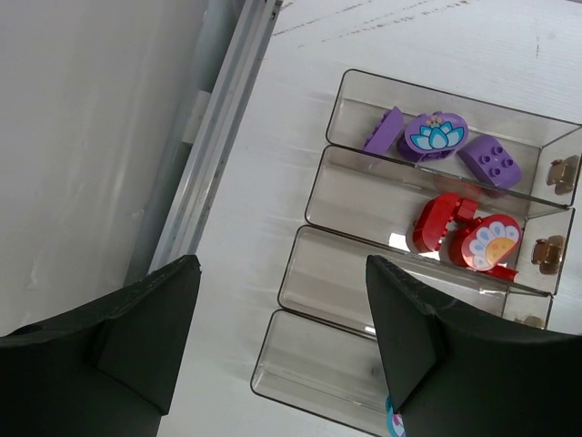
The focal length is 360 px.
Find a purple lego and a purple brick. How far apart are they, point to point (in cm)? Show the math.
Purple lego: pixel (433, 137), depth ≈ 35.4 cm
Purple brick: pixel (388, 127), depth ≈ 35.9 cm
Difference in the image plane ≈ 4.5 cm
Depth difference = 35.9 − 35.4 = 0.5 cm
Total distance = √(difference in the image plane² + depth difference²) = √(4.5² + 0.5²) = 4.5 cm
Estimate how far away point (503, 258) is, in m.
0.335
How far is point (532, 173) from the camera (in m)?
0.374
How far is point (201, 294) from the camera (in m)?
0.382
